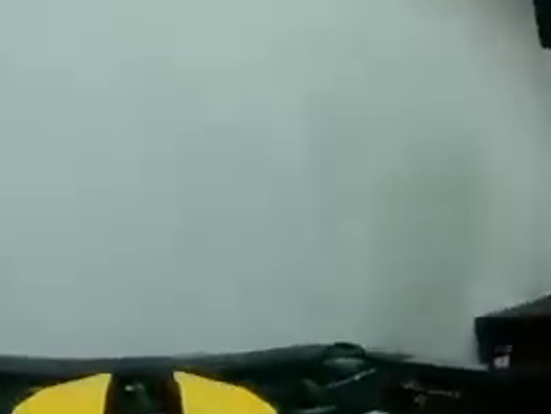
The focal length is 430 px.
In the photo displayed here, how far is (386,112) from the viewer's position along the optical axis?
103.5 cm

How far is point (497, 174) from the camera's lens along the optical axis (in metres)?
1.41

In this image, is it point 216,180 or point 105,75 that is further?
point 216,180

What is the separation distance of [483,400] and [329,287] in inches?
21.48

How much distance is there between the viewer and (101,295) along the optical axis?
1.936 ft

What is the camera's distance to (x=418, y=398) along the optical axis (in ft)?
1.15

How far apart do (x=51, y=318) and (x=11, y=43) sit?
43.5cm

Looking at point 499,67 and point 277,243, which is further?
point 499,67

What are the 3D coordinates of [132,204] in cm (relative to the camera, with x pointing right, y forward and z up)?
(-22.1, 63.2, 0.3)

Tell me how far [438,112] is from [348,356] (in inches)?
36.09

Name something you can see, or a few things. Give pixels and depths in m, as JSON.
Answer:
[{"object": "open toolbox", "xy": [303, 400], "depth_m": 0.356}, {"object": "white wall", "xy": [142, 87], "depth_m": 0.661}]

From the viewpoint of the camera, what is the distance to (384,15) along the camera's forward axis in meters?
1.11

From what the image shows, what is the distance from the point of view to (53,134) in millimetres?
567

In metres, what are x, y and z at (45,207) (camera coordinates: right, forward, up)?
(-0.329, 0.551, -0.002)

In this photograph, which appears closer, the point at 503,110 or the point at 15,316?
the point at 15,316

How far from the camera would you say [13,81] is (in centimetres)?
53.3

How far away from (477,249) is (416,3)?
79.1cm

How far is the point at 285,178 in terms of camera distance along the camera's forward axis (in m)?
0.82
